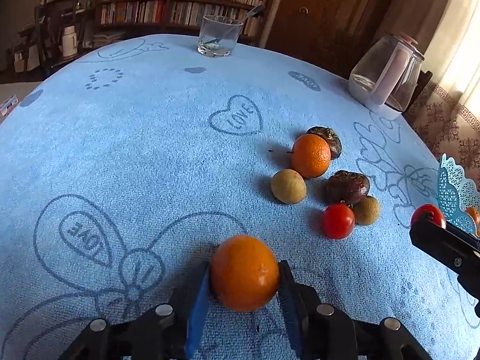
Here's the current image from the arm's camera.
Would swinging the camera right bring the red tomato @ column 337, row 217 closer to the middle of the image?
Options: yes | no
yes
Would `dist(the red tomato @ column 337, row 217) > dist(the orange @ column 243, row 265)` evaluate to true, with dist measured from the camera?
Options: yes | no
yes
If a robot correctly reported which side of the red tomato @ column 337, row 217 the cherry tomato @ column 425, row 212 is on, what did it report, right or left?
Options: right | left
right
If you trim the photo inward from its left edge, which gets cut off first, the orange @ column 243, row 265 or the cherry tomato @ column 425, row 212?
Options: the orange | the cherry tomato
the orange
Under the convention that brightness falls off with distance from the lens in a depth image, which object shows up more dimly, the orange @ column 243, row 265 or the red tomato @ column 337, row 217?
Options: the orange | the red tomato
the red tomato
